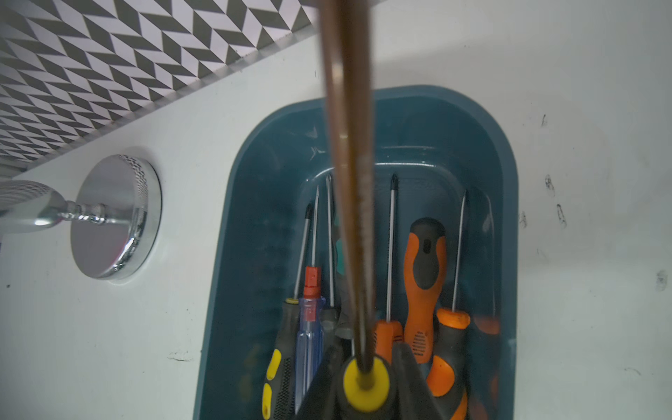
**Question:** Measure the width of the long screwdriver at pixel column 425, row 248 from the image. Tell me briefly.
**Answer:** 20 mm or so.

**Question:** Camera-to-long screwdriver at pixel column 425, row 248 range? Tell me briefly.
**Answer:** Close to 144 mm.

